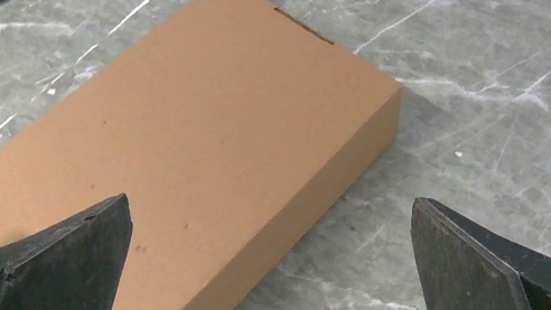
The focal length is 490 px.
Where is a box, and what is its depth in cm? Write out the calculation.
Pixel: (233, 122)
Opposite edges: (85, 83), (275, 263)
Span in the image = √((275 − 85)² + (263 − 83)²) = 262 px
True span ≈ 19.0 cm
Depth = focal length × true span / span in the image = 490 × 19.0 / 262 = 35.5 cm
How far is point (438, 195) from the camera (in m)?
0.356
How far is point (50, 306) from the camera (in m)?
0.099
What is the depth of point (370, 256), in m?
0.345
